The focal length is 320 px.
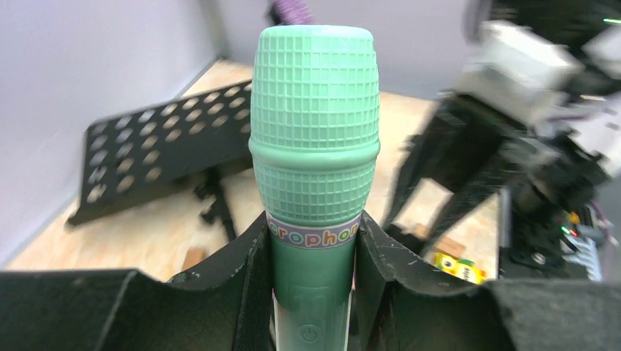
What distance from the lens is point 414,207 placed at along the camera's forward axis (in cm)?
52.9

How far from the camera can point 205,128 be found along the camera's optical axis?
0.58 m

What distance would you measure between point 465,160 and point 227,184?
445mm

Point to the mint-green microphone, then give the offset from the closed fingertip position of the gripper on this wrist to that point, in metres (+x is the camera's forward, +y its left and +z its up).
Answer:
[315, 110], offset (-0.062, 0.000, 0.037)

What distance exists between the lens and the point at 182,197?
562mm

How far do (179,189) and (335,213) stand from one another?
435 millimetres

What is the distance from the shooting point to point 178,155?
0.53 metres

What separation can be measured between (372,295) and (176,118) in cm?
60.4

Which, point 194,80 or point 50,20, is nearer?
point 50,20

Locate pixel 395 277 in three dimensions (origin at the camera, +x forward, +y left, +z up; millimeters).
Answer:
(72, -18, -23)

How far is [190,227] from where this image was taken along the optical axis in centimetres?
52.0

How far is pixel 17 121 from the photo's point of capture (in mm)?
486

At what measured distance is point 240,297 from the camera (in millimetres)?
67

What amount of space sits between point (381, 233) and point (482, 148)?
0.450 ft

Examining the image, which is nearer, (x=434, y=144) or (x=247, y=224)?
(x=434, y=144)

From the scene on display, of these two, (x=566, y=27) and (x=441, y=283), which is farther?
(x=566, y=27)

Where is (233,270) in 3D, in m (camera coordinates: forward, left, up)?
(0.078, 0.020, -0.023)

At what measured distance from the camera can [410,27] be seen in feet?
2.17
